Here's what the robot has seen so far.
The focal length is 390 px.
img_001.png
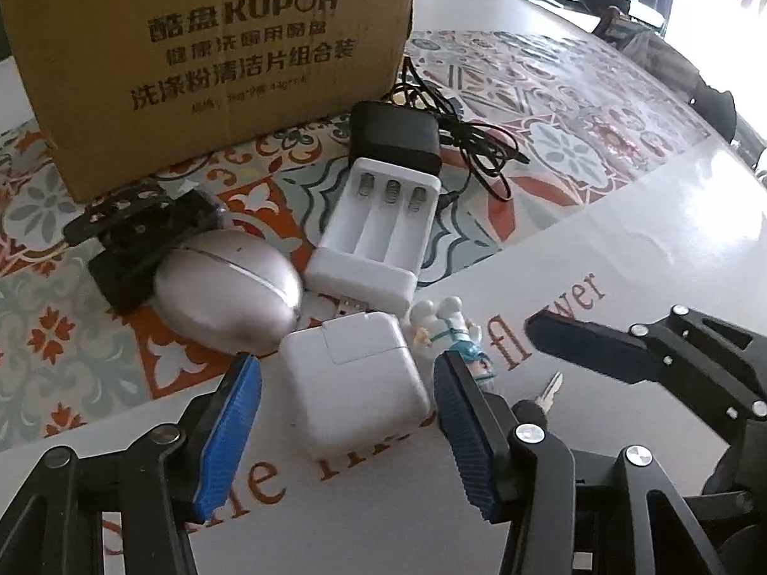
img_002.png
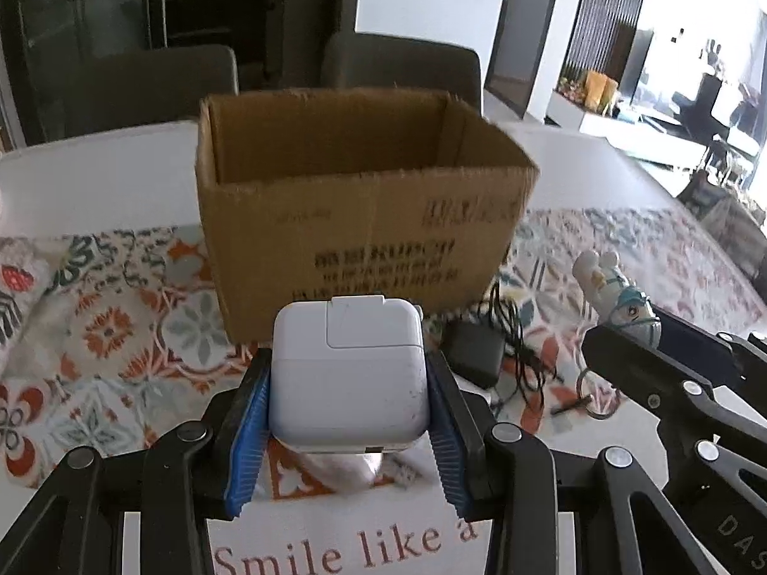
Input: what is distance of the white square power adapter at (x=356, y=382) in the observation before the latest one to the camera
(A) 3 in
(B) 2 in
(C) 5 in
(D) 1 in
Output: C
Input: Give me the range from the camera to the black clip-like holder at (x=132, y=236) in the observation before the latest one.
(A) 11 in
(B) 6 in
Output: B
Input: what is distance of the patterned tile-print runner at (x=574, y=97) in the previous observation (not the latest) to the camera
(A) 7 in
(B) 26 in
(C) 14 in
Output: C
